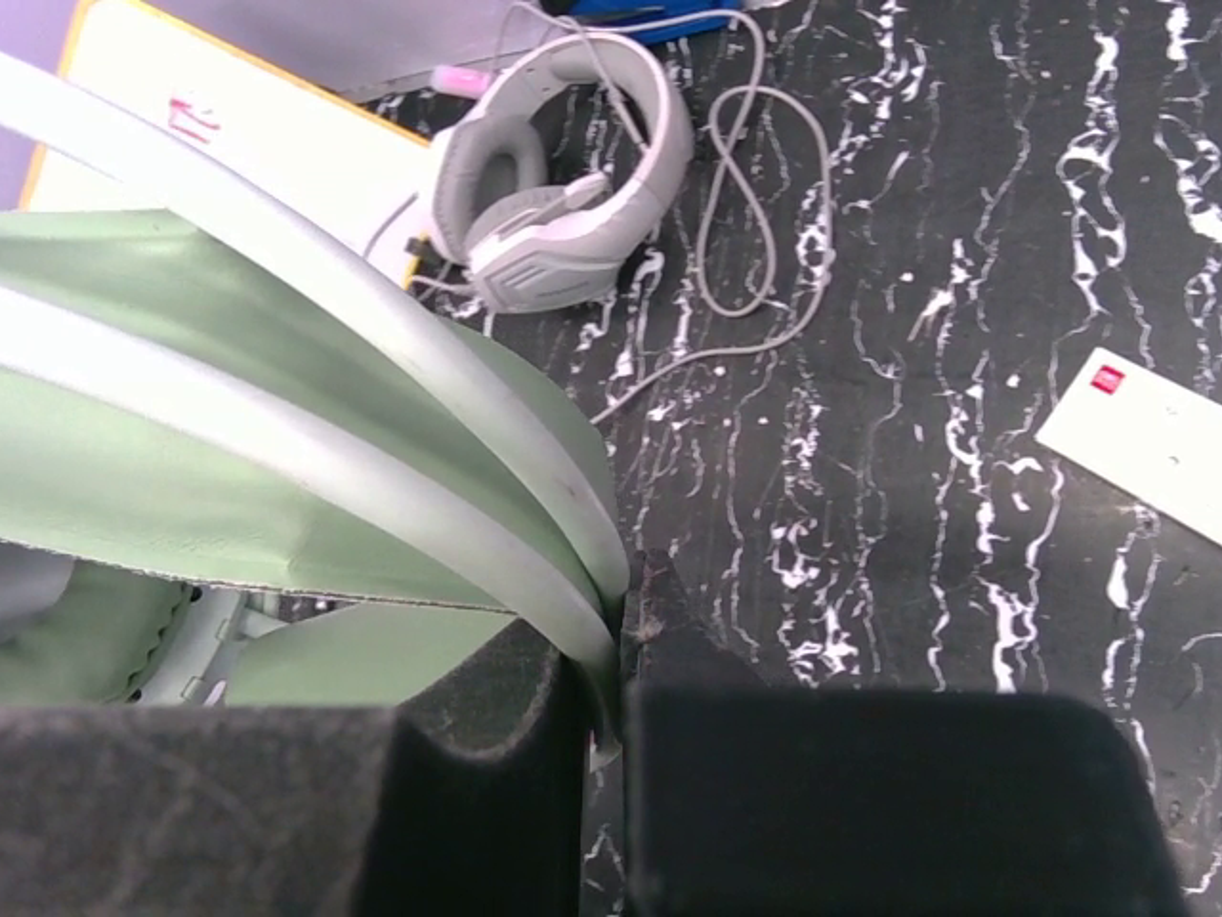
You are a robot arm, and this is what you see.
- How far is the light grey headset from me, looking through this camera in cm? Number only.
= 54.9
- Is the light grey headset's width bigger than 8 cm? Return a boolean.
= true
